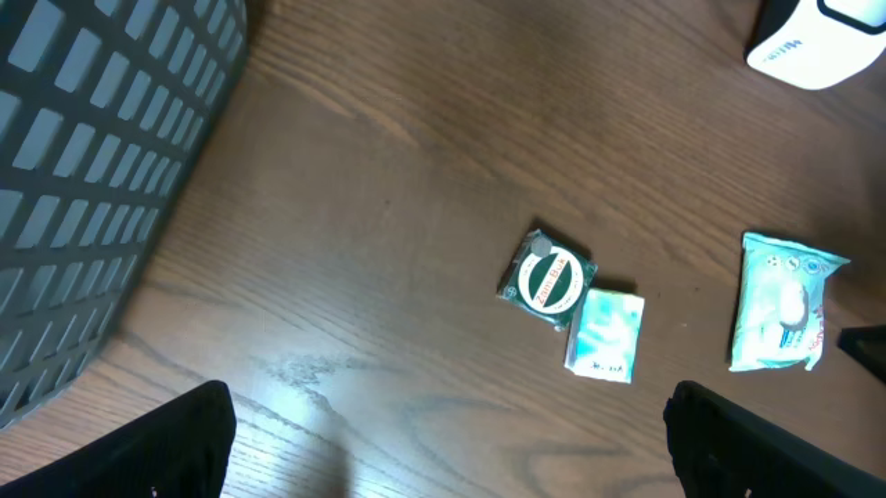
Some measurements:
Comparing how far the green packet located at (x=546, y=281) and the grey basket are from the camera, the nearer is the grey basket.
